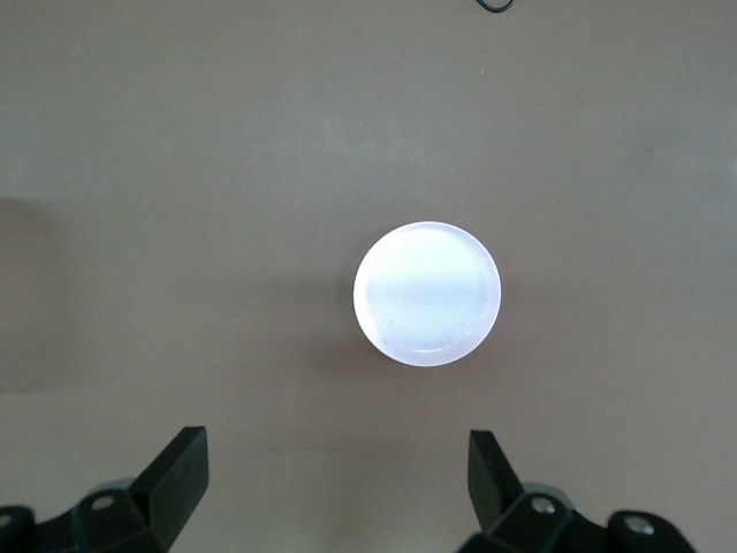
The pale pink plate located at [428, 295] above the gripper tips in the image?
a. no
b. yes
b
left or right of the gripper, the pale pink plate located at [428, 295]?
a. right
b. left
a
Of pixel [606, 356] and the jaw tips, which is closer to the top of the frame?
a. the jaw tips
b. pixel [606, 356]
b
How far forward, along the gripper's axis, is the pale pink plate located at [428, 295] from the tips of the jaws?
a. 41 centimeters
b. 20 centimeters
a
